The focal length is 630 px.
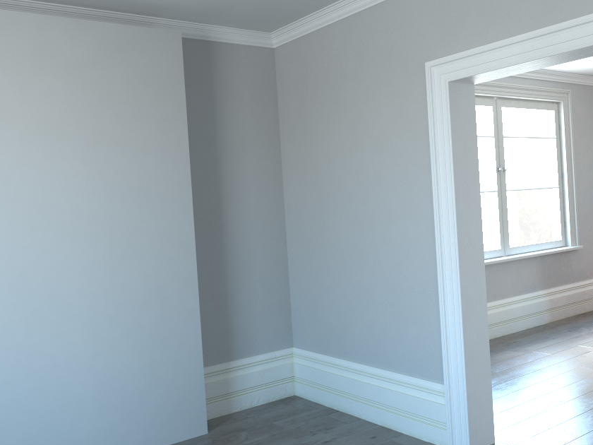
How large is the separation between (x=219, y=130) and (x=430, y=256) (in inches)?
70.6

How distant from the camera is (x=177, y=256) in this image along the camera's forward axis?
3.97 metres

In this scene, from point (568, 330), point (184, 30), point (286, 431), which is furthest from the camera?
point (568, 330)

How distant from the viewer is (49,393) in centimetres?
351

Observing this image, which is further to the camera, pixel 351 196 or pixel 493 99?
pixel 493 99

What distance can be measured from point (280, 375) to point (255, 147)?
172cm

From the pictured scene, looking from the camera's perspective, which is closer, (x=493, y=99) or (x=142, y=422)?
(x=142, y=422)

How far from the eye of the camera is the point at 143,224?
3844 millimetres

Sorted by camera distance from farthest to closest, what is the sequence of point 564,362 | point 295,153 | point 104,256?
point 564,362 > point 295,153 > point 104,256

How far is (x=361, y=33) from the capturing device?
13.1 ft

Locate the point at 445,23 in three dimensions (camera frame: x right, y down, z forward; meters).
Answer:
(0.82, -1.10, 3.44)

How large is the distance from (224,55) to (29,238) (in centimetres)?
193

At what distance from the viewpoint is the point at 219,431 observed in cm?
410

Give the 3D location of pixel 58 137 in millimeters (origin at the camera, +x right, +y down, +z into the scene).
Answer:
(-1352, -483, 3553)

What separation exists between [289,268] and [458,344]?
165 cm

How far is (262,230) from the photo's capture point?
468 cm

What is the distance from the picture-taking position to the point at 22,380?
135 inches

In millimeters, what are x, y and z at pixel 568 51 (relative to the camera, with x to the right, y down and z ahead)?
(1253, -785, 2871)

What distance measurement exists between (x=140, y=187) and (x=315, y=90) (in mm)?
1423

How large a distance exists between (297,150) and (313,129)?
24cm

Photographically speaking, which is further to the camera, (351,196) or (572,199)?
(572,199)

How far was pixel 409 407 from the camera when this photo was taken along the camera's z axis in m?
3.81

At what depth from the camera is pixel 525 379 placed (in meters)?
4.80
